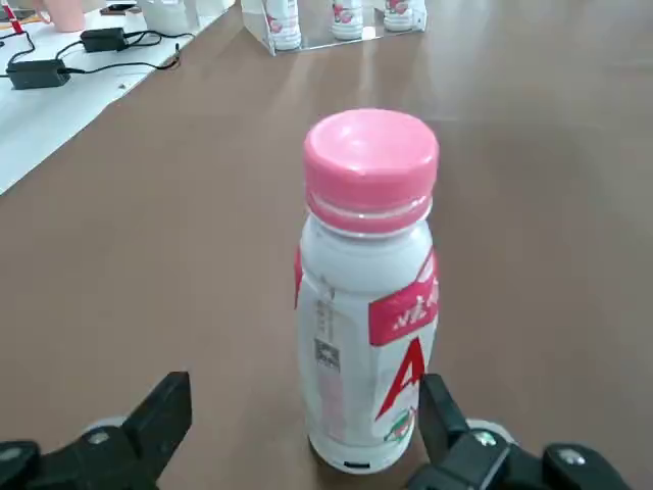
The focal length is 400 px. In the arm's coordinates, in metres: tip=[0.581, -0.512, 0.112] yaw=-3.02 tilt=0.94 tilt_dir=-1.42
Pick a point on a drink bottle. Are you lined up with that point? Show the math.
Drink bottle: at (368, 317)
Spot straight below the gripper: (324, 474)
Gap right in the image: about 0.023 m
Gap up in the image: about 0.001 m
Image right, in the arm's axes = (cos(yaw), sin(yaw)) = (cos(-3.02), sin(-3.02)) = (-0.993, -0.121)
Image up, in the arm's axes = (-sin(yaw), cos(yaw)) = (0.121, -0.993)
Move = gap right * image right + gap up * image up = 0.023 * (-0.993, -0.121) + 0.001 * (0.121, -0.993) = (-0.023, -0.004) m
New position = tip + move = (0.581, -0.512) + (-0.023, -0.004) = (0.558, -0.516) m
Length of the move = sqrt((-0.023)^2 + (-0.004)^2) = 0.023 m
Lined up (within 0.02 m)? 0.023 >= 0.02, so no
